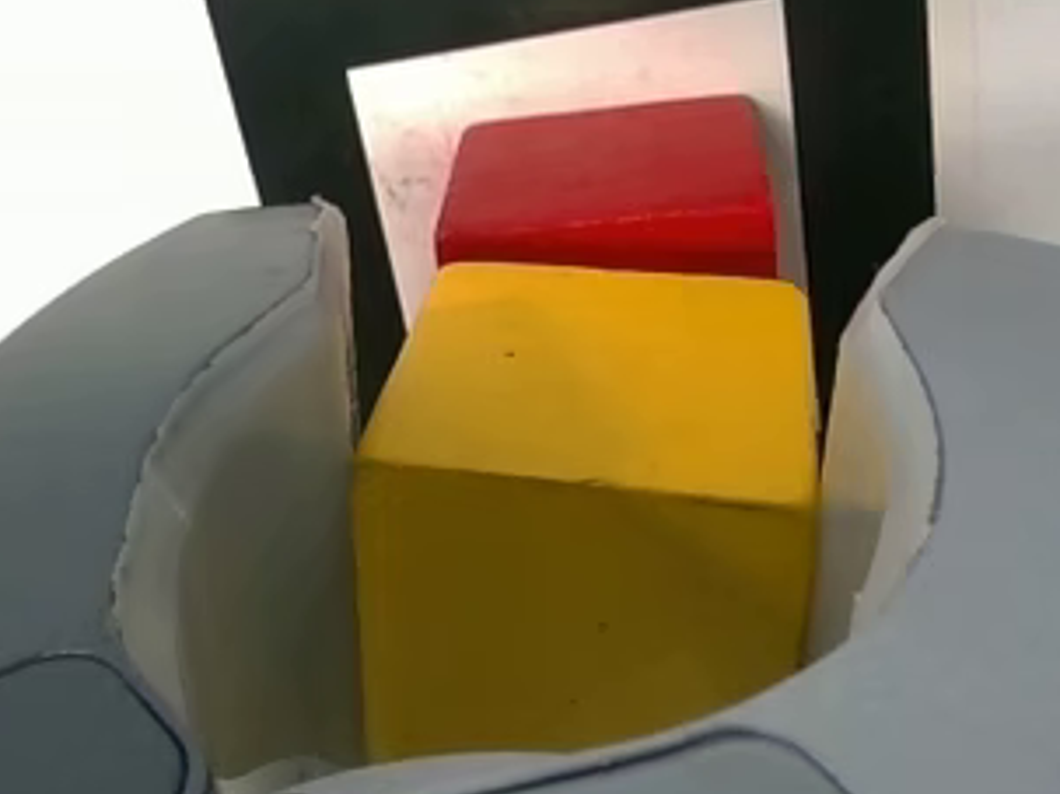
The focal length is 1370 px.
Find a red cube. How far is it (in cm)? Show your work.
Pixel: (610, 180)
Edge pixels: (449, 187), (778, 187)
Size in the image = 778 - 449 = 329 px
Physical size: about 4.1 cm
Distance from the camera = focal length * physical size / size in the image = 1370 * 4.1 / 329 = 17.1 cm
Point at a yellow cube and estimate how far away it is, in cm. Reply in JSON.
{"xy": [575, 519], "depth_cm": 12.1}
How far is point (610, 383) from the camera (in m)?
0.133
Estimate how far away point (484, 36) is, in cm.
19.4
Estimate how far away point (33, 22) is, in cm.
20.5
